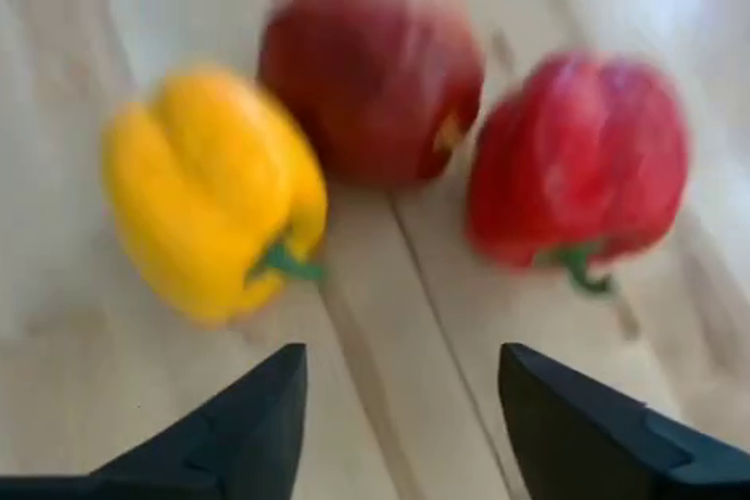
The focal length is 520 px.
Q1. Follow the gripper's pointing line: does it get within 4 centimetres of the yellow pepper at [214, 182]?
A1. no

Q2. How far does the arm still need to advance before the fingertips are even with the yellow pepper at [214, 182]?
A2. Estimated 6.4 centimetres.

